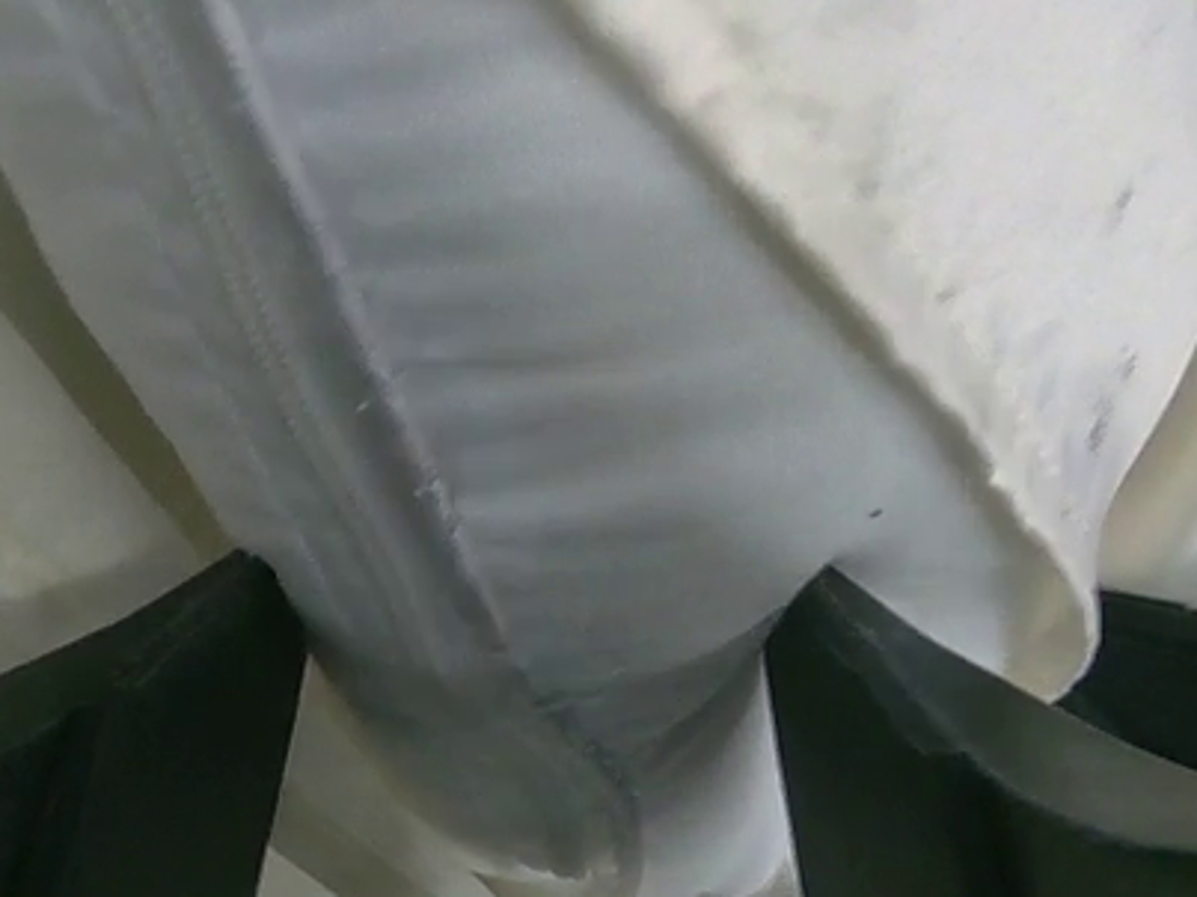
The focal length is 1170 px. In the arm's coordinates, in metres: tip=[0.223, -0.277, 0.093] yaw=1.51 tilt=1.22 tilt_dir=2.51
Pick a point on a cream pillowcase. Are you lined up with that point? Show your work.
Cream pillowcase: at (821, 63)
Going straight down, the gripper lands at: (534, 561)
Offset right in the image ~ 0.000 m
Offset up in the image ~ 0.057 m
Image right, in the arm's axes = (cos(yaw), sin(yaw)) = (cos(1.51), sin(1.51)) = (0.061, 0.998)
Image up, in the arm's axes = (-sin(yaw), cos(yaw)) = (-0.998, 0.061)
Move = offset right * image right + offset up * image up = 0.000 * (0.061, 0.998) + 0.057 * (-0.998, 0.061) = (-0.057, 0.003) m
New position = tip + move = (0.223, -0.277) + (-0.057, 0.003) = (0.166, -0.274) m
Length of the move = sqrt((-0.057)**2 + 0.003**2) = 0.057 m
Lined up (within 0.02 m)? 0.057 >= 0.02, so no
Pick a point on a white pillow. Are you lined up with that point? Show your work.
White pillow: at (524, 387)
Going straight down, the gripper lands at: (534, 561)
Offset right in the image ~ -0.032 m
Offset up in the image ~ 0.019 m
Image right, in the arm's axes = (cos(yaw), sin(yaw)) = (cos(1.51), sin(1.51)) = (0.061, 0.998)
Image up, in the arm's axes = (-sin(yaw), cos(yaw)) = (-0.998, 0.061)
Move = offset right * image right + offset up * image up = -0.032 * (0.061, 0.998) + 0.019 * (-0.998, 0.061) = (-0.021, -0.031) m
New position = tip + move = (0.223, -0.277) + (-0.021, -0.031) = (0.202, -0.308) m
Length of the move = sqrt((-0.021)**2 + (-0.031)**2) = 0.037 m
Lined up (within 0.02 m)? 0.037 >= 0.02, so no
